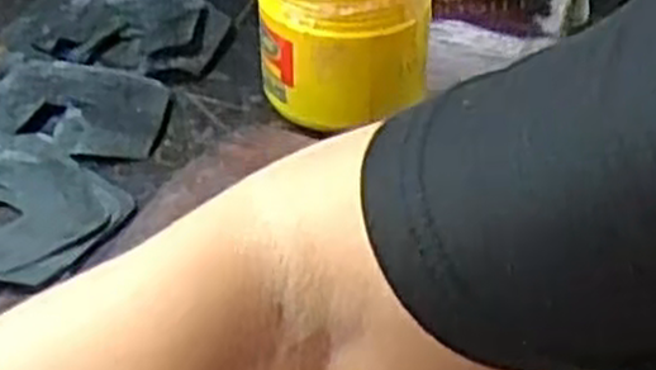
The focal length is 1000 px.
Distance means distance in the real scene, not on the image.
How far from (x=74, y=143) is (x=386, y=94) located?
0.170m

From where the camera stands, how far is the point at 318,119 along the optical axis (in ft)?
1.862

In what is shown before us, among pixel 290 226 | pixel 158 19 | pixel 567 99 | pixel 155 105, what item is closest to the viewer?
pixel 567 99

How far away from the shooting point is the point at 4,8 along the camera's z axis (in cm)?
68.4

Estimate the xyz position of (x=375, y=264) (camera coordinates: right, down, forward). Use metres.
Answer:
(0.012, 0.020, 0.255)

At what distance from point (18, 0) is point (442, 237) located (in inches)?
20.47

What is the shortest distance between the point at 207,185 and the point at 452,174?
0.282m

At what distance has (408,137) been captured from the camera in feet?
0.869

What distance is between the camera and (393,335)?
0.861 feet

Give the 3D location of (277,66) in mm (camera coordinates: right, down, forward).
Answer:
(-27, -65, 562)

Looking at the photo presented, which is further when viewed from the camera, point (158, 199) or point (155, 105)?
point (155, 105)

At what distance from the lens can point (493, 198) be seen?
0.240 m

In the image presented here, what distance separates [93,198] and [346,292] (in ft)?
0.962

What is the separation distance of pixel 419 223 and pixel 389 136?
3.4 cm

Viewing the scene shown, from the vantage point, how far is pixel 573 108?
0.233 meters

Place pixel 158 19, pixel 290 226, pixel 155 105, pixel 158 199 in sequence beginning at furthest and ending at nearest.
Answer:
pixel 158 19 → pixel 155 105 → pixel 158 199 → pixel 290 226

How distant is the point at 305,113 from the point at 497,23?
7.01 inches

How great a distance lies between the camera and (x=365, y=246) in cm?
25.6

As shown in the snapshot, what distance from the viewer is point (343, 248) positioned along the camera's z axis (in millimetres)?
259

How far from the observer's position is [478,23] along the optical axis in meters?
0.669

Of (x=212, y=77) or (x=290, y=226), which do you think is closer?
(x=290, y=226)

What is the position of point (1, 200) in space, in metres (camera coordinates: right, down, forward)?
(-0.163, 0.009, 0.528)

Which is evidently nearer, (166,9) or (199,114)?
(199,114)
